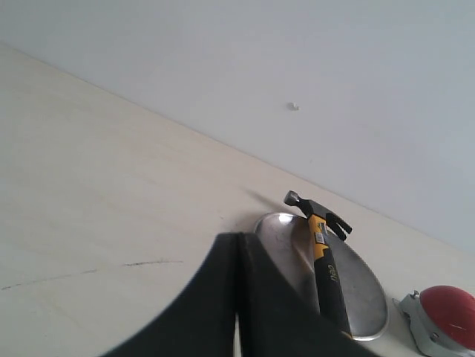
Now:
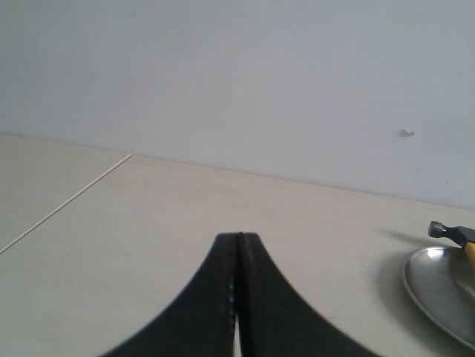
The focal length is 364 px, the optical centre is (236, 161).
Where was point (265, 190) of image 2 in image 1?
[146, 125]
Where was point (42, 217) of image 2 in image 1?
out of view
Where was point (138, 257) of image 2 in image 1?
out of view
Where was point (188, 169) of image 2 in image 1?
[62, 78]
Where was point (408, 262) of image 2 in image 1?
[261, 222]
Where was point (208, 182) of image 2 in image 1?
[82, 100]
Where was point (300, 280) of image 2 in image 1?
[158, 221]
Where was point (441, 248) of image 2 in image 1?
[291, 216]
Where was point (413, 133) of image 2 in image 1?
[298, 108]
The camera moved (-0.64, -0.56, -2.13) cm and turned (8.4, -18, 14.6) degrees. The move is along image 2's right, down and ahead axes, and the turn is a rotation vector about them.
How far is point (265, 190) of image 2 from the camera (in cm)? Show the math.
Same point in image 1: (146, 125)
Lens distortion: small
Corrected for the turn = (146, 125) rotated by (-8.4, 18, -14.6) degrees = (262, 187)
Shift in x = 262 - 265 = -3 px, too small to triangulate
Depth ≈ 65.1 cm
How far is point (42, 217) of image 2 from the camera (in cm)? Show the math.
Same point in image 1: out of view, so can't triangulate
Depth ≈ 51.4 cm
